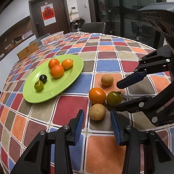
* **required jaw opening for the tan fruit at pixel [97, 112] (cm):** 2.7
